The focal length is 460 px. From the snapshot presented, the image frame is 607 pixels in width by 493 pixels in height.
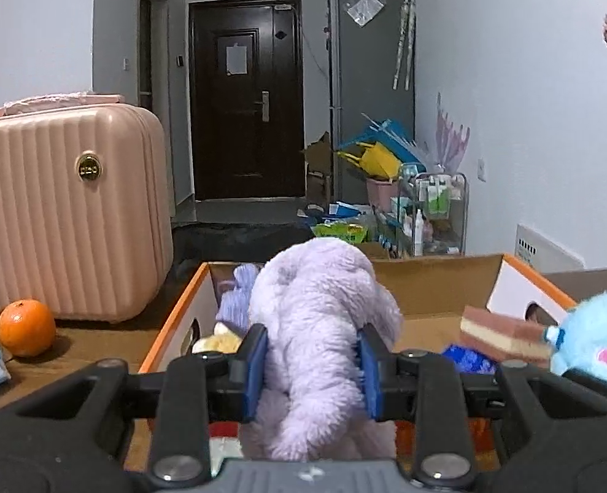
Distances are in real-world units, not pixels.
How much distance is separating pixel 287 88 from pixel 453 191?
3.071 metres

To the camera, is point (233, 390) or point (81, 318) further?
point (81, 318)

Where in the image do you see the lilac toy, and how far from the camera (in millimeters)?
(317,304), 142 millimeters

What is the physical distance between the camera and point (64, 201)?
0.426 metres

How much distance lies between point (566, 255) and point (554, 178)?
242 millimetres

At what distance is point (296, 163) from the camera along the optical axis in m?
4.798

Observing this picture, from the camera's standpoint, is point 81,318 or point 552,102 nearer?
point 81,318

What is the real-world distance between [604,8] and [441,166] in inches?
57.33

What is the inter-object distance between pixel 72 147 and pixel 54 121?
0.112 ft

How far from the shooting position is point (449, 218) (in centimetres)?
200.8

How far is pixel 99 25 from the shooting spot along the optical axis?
2.396 m

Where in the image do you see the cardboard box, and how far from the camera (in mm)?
(440,288), 484 mm

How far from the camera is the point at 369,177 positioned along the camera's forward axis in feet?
9.182

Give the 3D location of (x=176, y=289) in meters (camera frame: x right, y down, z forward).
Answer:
(-0.167, 0.057, 0.588)

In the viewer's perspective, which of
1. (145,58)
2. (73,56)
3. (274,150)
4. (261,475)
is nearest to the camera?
(261,475)

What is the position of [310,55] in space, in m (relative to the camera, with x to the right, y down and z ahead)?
(0.070, -1.964, 4.458)

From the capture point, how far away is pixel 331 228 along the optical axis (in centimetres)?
273.4

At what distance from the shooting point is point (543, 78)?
121.8 cm

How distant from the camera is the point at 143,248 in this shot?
18.33 inches
